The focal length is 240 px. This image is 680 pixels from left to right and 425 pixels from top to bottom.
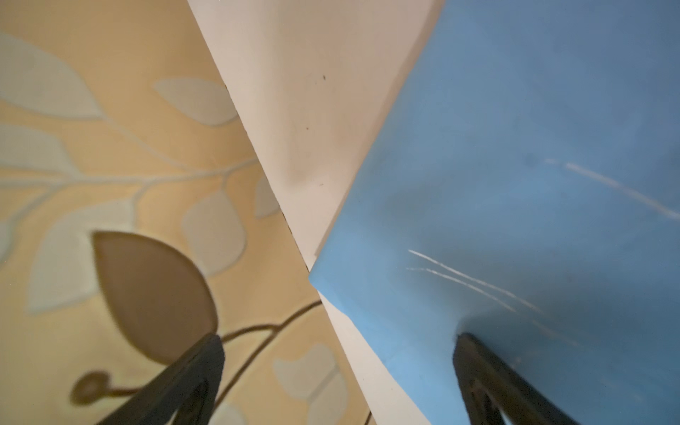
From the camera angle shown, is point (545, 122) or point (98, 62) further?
point (98, 62)

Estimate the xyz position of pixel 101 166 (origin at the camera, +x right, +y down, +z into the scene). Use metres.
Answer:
(-0.145, -0.026, 0.145)

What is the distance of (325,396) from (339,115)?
239mm

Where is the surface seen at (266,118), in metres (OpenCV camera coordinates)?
(-0.043, -0.052, 0.142)

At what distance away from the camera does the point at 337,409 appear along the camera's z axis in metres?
0.232

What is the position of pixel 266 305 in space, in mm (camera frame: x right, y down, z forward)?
(-61, 75, 203)

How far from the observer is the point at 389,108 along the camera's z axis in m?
0.087

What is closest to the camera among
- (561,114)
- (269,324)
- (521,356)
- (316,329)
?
(561,114)

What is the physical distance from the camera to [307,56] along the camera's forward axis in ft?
0.347

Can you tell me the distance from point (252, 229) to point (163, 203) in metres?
0.063

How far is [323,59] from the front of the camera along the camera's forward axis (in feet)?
0.329

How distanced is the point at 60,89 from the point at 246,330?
188mm

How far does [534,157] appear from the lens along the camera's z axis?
68mm

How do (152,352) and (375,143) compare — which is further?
(152,352)

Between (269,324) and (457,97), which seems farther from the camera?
(269,324)

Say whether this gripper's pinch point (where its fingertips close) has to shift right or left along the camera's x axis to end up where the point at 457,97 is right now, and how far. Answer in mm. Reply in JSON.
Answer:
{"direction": "right", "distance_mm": 36}

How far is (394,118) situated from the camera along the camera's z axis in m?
0.088

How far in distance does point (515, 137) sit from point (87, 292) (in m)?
0.219

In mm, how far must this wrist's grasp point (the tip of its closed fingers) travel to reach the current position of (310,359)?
151

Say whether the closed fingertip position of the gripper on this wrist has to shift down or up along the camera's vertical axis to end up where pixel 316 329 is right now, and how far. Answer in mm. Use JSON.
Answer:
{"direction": "down", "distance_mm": 56}

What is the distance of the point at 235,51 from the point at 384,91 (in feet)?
0.357

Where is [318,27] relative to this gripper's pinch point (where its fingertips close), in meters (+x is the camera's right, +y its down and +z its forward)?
(-0.008, -0.121, 0.001)

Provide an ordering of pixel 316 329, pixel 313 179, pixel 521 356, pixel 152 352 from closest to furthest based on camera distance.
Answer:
pixel 521 356, pixel 313 179, pixel 152 352, pixel 316 329

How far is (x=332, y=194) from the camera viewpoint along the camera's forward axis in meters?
0.124

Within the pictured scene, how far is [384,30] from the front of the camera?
7.9 centimetres

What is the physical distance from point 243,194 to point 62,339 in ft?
0.419

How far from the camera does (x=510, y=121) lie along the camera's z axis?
0.221 feet
